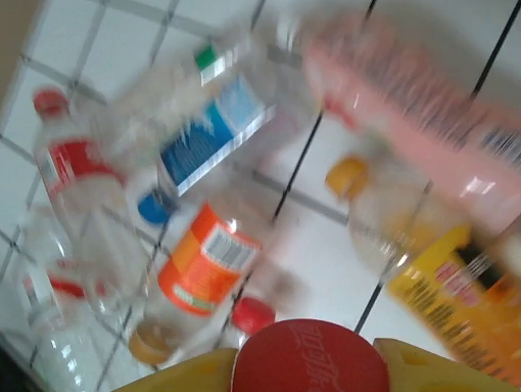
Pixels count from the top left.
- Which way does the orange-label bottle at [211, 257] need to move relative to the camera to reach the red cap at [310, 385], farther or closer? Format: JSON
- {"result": "closer"}
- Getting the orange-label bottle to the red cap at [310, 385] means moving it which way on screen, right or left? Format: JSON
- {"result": "right"}
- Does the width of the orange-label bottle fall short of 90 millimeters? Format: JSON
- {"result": true}
